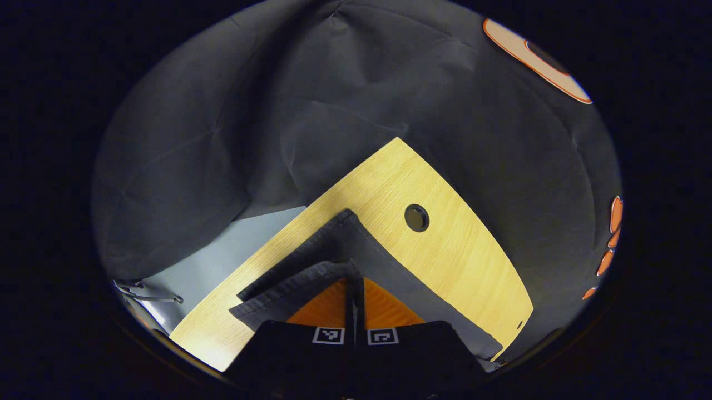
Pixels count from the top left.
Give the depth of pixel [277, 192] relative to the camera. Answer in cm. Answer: 81.8
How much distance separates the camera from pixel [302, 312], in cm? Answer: 8.6
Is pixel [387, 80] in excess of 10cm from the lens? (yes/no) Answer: Yes.
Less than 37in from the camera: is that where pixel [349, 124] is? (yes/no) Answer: Yes.
